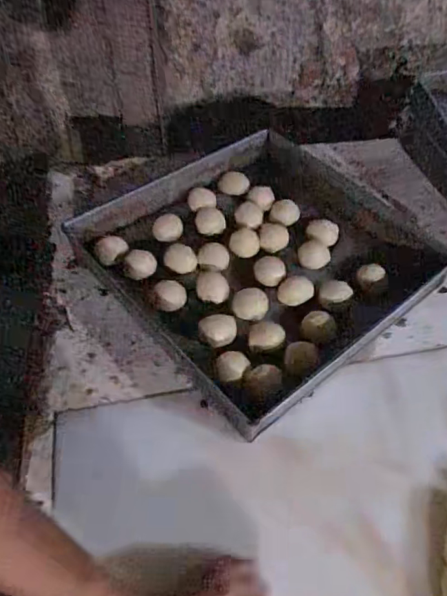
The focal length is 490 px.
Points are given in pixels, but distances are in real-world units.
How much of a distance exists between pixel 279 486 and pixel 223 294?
0.272 meters

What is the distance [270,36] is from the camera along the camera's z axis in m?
1.136

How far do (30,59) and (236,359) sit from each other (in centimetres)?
91.2

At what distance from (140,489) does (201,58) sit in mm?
991

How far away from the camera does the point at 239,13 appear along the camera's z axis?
3.547ft

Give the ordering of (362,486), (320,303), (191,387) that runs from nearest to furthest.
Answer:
(362,486) < (191,387) < (320,303)

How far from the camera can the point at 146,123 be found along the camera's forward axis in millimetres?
1291

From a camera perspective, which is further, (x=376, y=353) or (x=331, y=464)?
(x=376, y=353)

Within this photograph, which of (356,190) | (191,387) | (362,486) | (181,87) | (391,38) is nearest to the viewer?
(362,486)

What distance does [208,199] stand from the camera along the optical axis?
81.0 centimetres

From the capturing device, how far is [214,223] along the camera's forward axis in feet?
2.657

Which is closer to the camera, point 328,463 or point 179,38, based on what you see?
point 328,463

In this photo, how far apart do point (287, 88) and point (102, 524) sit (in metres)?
1.049

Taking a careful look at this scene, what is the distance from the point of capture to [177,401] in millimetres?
608

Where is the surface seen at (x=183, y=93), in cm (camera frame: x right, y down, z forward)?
(-9.4, -50.2, 124.8)

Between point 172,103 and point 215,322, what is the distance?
78.8 centimetres

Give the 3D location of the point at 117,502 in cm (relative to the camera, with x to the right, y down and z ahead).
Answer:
(-11.6, 22.8, 55.5)

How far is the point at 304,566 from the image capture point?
1.635 ft

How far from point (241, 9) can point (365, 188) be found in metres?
0.533

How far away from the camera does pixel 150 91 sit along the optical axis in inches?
47.53

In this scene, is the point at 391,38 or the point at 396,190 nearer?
the point at 396,190

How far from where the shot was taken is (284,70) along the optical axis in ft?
3.821

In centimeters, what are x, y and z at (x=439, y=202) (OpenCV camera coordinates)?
(37.8, -16.7, 83.6)
